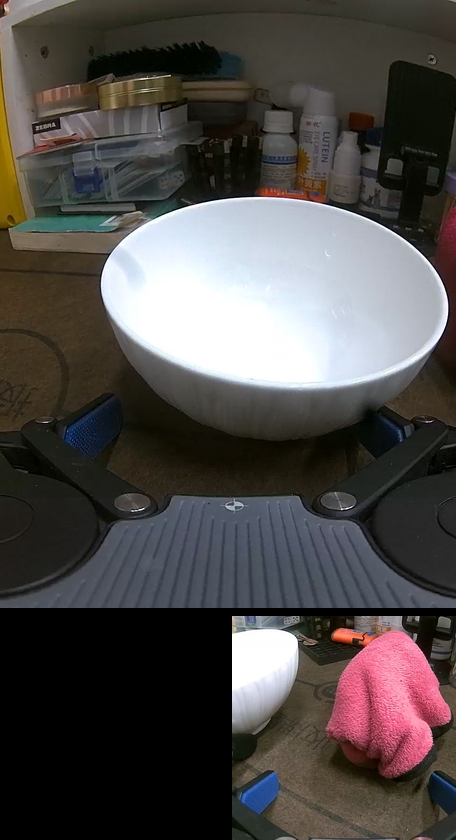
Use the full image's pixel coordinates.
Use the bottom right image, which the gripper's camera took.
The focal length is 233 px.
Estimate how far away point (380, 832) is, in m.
0.12
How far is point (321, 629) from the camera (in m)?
0.34
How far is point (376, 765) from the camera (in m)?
0.16
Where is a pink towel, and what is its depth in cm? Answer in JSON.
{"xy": [387, 704], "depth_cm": 12.3}
